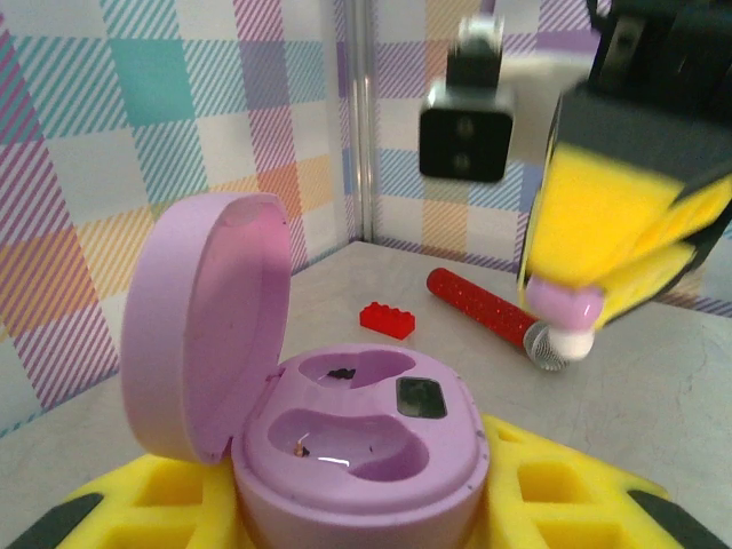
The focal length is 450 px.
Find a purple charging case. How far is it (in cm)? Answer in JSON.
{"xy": [380, 486], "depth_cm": 5.5}
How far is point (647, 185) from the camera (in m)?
0.118
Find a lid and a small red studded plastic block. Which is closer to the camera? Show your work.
Lid: pixel (209, 288), depth ≈ 6.7 cm
Small red studded plastic block: pixel (395, 323), depth ≈ 54.8 cm
Depths: 6.7 < 54.8
Closer: lid
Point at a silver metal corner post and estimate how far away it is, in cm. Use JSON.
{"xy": [364, 62], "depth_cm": 77.2}
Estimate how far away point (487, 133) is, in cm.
20.0
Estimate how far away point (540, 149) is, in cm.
20.7
